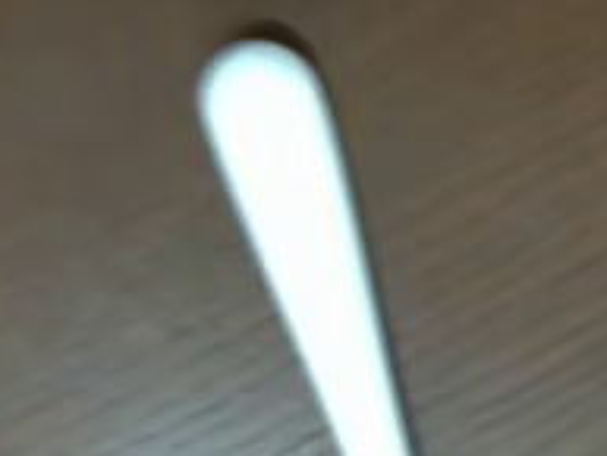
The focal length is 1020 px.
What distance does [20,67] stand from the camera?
0.688 feet

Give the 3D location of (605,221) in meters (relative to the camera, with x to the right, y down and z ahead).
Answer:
(0.063, -0.001, 0.207)

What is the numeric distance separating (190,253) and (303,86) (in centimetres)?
4.1

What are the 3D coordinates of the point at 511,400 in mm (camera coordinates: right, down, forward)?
(45, 37, 214)

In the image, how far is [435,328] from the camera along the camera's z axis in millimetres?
212

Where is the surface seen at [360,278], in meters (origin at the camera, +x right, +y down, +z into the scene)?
(0.012, 0.011, 0.211)

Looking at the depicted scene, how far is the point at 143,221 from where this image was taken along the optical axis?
21.3 cm

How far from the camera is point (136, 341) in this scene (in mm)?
216

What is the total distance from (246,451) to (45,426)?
4.2 centimetres

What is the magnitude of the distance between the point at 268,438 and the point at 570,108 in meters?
0.093

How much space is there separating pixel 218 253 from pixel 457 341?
52 millimetres

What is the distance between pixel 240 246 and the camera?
0.697 feet

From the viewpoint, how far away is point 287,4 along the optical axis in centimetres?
20.5

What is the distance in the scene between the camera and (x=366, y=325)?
212mm

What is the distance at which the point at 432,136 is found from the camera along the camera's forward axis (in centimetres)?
20.7

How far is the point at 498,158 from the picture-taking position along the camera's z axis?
207 millimetres
